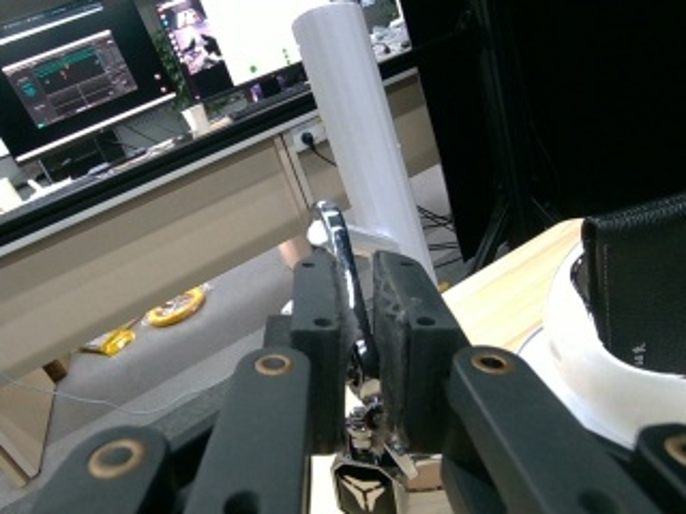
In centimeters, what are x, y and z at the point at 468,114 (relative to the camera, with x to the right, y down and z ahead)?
(35.9, -41.1, 136.2)

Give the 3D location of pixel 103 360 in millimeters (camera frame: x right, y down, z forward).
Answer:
(-1143, 497, 2156)

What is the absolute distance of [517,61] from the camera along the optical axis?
49.92 inches

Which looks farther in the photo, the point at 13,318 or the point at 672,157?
the point at 13,318

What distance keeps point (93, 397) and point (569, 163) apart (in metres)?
1.96

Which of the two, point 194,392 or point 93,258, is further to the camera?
point 194,392

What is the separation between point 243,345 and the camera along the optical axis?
6.239 ft

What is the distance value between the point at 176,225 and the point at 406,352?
5.137 ft

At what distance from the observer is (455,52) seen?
1.27m

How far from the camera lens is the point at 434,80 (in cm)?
128.9

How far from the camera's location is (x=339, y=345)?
0.267 feet

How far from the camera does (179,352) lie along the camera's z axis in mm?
2014

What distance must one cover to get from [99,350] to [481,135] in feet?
6.57

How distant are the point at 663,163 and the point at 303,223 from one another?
110.9 centimetres

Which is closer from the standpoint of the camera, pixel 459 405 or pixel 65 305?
pixel 459 405

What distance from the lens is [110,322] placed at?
152.9 cm

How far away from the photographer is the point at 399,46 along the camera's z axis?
1.93 meters

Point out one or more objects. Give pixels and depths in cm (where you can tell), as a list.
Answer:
- small emblem (359, 487)
- post (356, 118): 13.9 cm
- metal key ring (339, 243)
